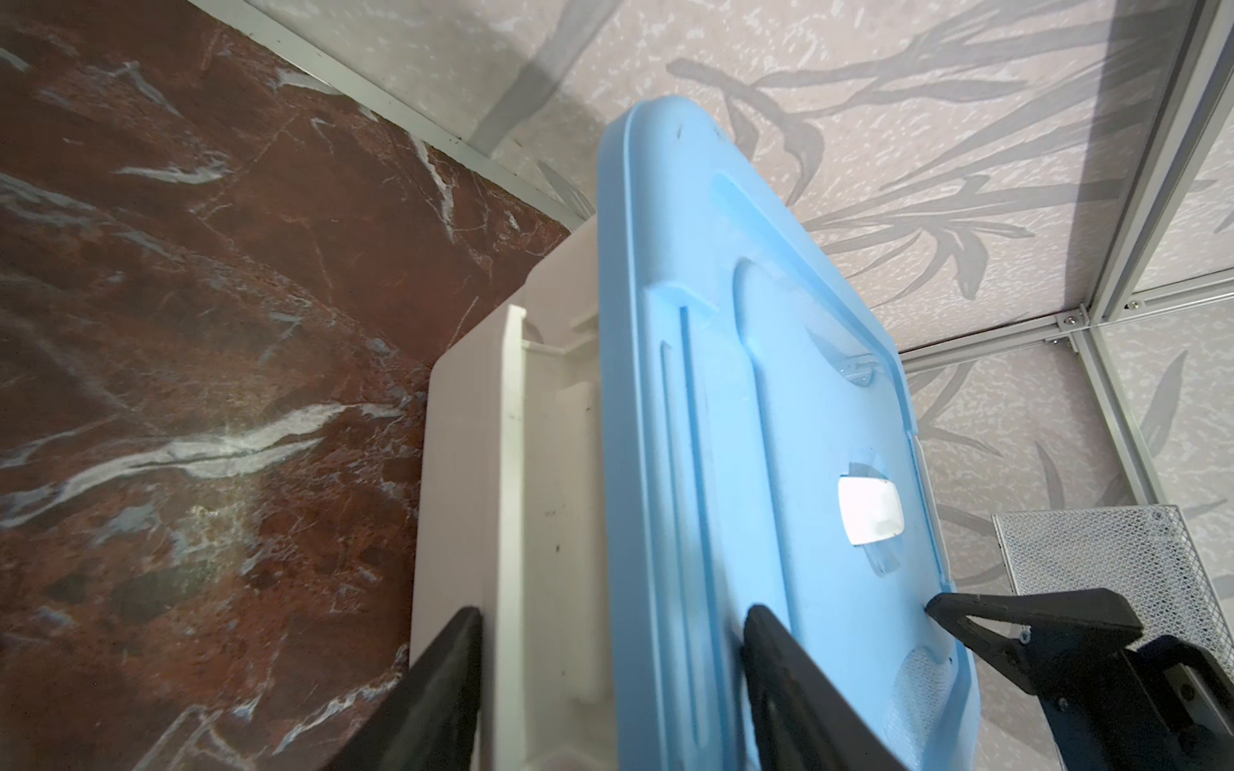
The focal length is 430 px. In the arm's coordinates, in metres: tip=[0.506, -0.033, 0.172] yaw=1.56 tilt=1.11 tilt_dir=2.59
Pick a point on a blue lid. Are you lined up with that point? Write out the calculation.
Blue lid: at (756, 389)
Going straight down, the gripper lands at: (611, 634)
Error right in the image ≈ 0.042 m
Error up in the image ≈ 0.059 m
Image right, in the arm's axes = (cos(yaw), sin(yaw)) = (cos(1.56), sin(1.56)) = (0.011, 1.000)
Image up, in the arm's axes = (-sin(yaw), cos(yaw)) = (-1.000, 0.011)
Move = error right × image right + error up × image up = 0.042 × (0.011, 1.000) + 0.059 × (-1.000, 0.011) = (-0.059, 0.043) m
New position = tip + move = (0.506, -0.033) + (-0.059, 0.043) = (0.447, 0.010) m
Distance to move = √((-0.059)² + 0.043²) = 0.073 m
Lined up (within 0.02 m)? 0.073 ≥ 0.02, so no
